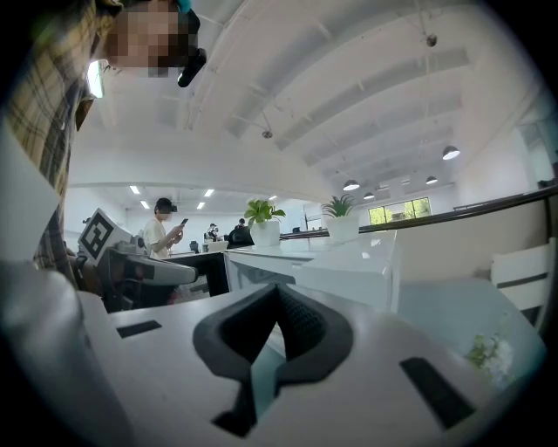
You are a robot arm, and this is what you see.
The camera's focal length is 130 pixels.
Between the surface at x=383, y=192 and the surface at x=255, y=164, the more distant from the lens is the surface at x=383, y=192.
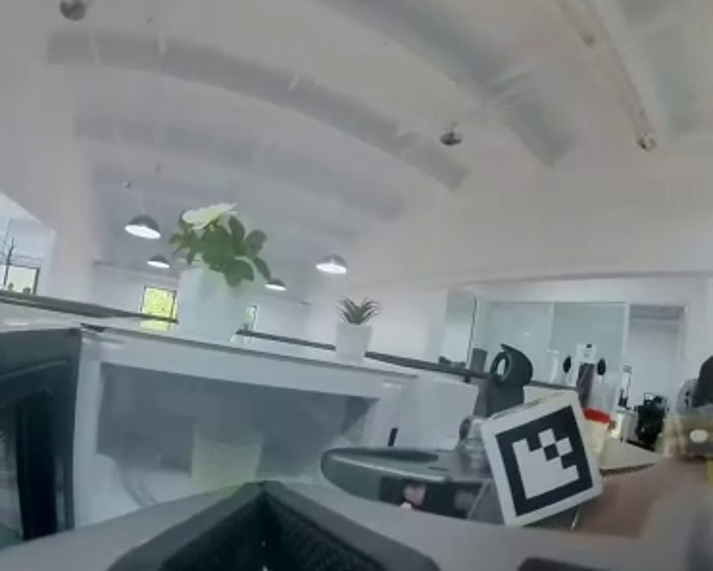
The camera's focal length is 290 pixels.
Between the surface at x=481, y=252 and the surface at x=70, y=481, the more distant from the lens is the surface at x=481, y=252.
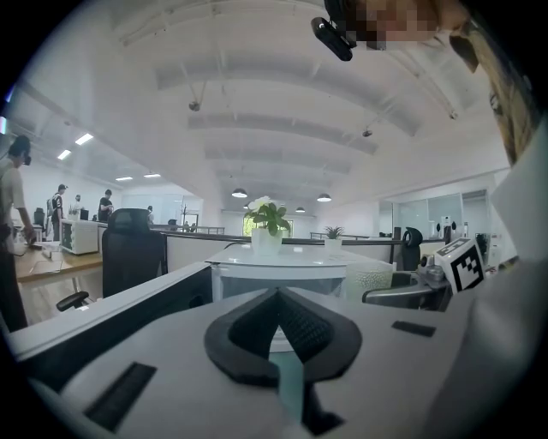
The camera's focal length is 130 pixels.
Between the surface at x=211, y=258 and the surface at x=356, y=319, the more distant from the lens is the surface at x=211, y=258.
